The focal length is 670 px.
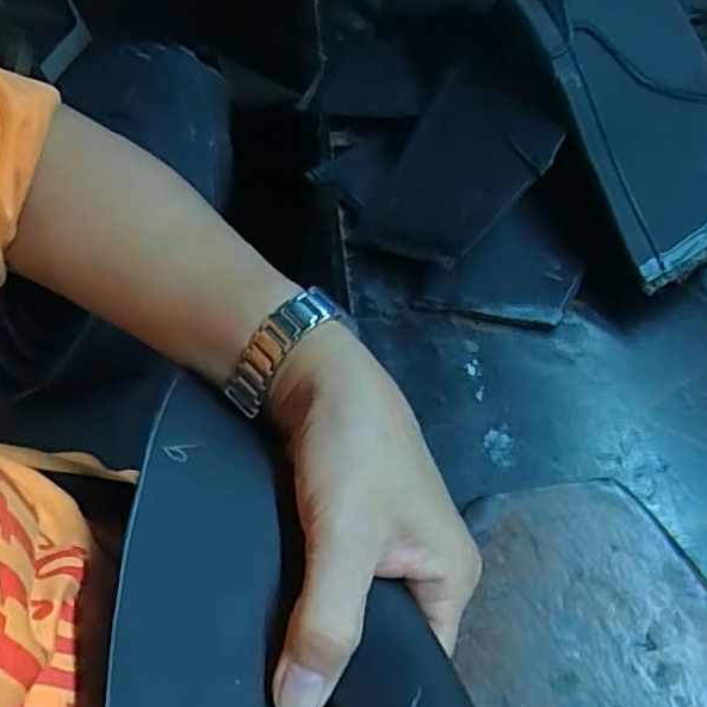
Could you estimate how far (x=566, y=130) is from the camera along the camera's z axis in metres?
0.352

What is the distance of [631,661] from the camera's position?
0.830ft

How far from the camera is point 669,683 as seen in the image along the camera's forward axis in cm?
24.8

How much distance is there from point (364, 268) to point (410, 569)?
199 millimetres

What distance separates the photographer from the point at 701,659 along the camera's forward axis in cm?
25.2

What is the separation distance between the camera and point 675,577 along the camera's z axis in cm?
26.8

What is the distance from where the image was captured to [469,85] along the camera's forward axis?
1.266 ft

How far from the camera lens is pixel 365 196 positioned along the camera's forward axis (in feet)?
1.357

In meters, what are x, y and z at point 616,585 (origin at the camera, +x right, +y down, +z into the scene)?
(0.105, 0.093, 0.268)

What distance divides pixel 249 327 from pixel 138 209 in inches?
3.10

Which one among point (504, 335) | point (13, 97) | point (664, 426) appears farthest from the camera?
point (504, 335)

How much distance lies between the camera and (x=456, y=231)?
35.6 cm

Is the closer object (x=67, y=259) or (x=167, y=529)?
(x=167, y=529)

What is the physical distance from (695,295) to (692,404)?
71 millimetres

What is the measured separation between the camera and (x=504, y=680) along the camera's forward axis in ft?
0.823

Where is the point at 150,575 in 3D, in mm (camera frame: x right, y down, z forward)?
(-66, 72, 219)

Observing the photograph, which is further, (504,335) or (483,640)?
(504,335)

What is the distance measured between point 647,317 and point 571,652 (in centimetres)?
18.9

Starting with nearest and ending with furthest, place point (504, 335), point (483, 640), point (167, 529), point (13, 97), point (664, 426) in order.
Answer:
1. point (167, 529)
2. point (483, 640)
3. point (13, 97)
4. point (664, 426)
5. point (504, 335)

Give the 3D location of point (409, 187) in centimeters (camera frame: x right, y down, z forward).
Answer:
(3.2, -9.6, 39.0)

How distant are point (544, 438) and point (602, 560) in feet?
0.231

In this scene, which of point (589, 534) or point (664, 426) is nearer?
point (589, 534)

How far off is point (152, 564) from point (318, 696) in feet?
0.223
